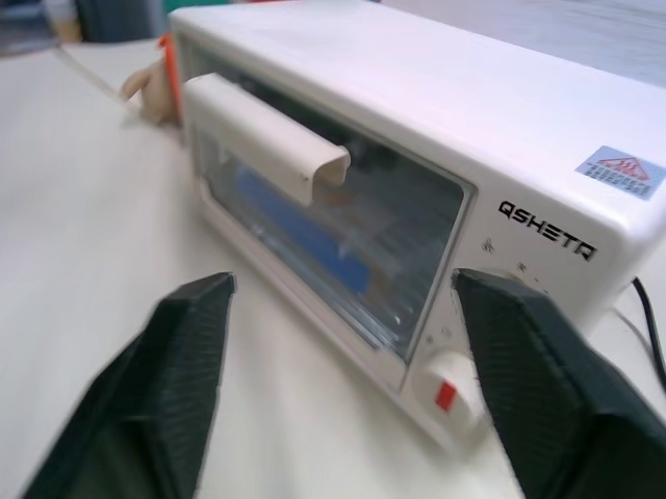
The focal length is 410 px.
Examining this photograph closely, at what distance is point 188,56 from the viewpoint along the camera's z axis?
30.6 centimetres

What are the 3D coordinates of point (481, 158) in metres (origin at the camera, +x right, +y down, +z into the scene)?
(0.057, -0.033, 0.153)

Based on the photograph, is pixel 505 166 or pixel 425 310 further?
pixel 425 310

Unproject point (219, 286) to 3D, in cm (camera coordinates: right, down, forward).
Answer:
(-2.4, 0.9, 9.1)

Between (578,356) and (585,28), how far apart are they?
0.558 meters

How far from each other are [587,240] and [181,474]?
0.132 meters

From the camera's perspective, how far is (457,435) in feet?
0.653

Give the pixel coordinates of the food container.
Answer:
(302, 230)

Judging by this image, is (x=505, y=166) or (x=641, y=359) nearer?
(x=505, y=166)

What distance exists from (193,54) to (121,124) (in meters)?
0.299

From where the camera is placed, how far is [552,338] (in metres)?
0.066

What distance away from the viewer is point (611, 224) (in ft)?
0.413

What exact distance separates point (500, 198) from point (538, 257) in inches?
1.00

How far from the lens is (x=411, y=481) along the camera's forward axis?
232 millimetres

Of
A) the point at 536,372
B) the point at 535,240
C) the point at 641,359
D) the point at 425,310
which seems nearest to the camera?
the point at 536,372

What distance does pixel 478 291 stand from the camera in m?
0.090

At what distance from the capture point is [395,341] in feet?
0.819

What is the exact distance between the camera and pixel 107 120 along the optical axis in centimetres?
55.0
